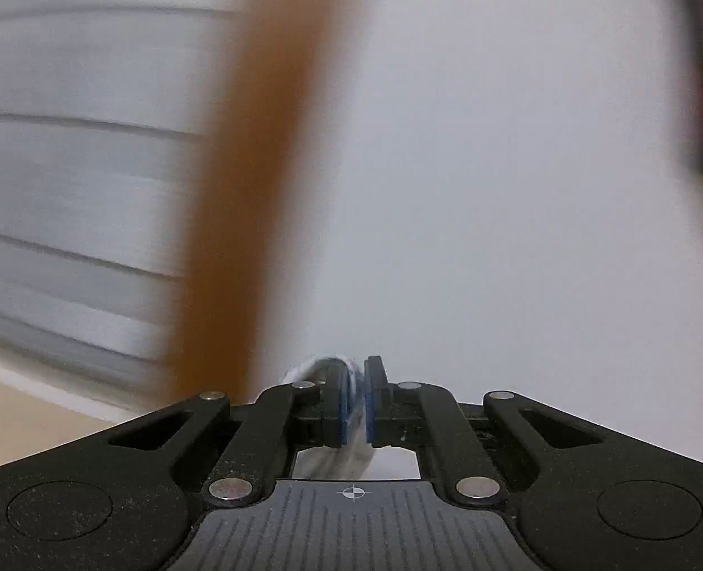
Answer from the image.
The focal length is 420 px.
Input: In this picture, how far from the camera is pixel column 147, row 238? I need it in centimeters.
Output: roughly 33.3 cm
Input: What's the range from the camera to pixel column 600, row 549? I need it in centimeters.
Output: roughly 4.1 cm
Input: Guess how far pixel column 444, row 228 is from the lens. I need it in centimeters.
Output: roughly 28.0 cm
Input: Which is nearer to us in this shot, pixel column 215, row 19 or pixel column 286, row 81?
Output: pixel column 286, row 81
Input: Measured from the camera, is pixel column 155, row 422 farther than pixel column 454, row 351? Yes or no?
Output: no
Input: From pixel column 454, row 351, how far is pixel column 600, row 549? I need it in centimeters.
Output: roughly 25.2 cm
